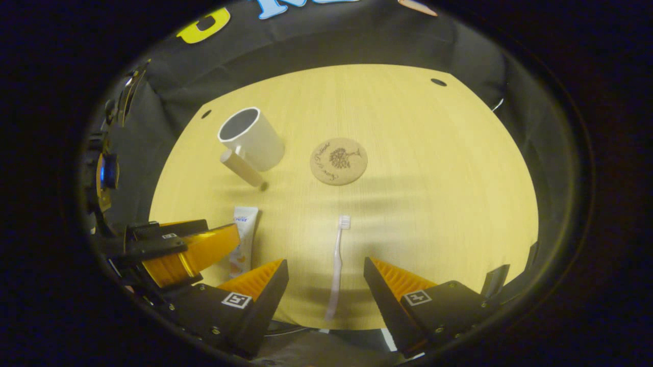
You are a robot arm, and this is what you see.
Q1. how wide would u say the coaster is
(in m)
A1. 0.083 m.

Q2. Of the two, the toothpaste and the coaster, which is closest to the camera?
A2. The toothpaste.

